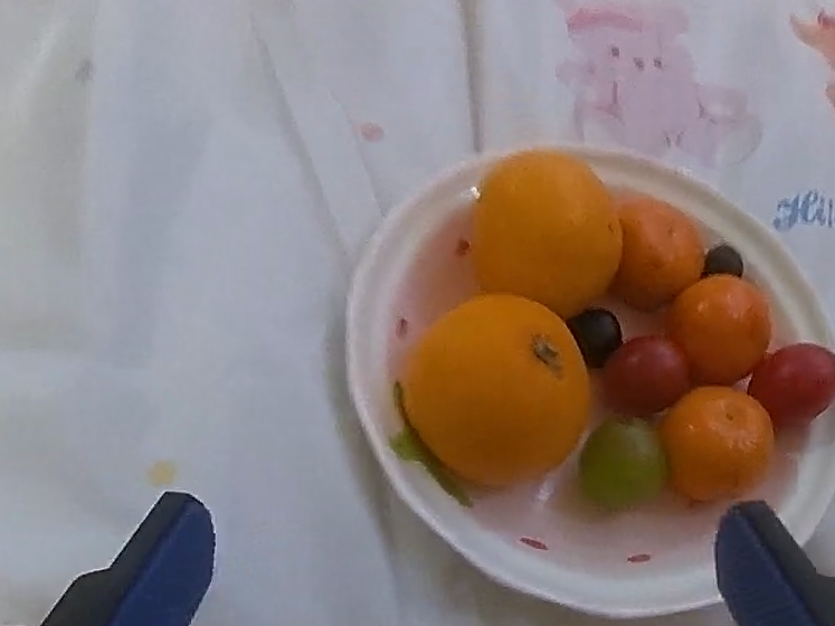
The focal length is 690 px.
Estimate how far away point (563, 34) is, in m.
0.355
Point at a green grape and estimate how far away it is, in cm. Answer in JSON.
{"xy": [622, 458], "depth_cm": 22.3}
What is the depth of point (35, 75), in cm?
26.1
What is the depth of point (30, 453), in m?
0.191
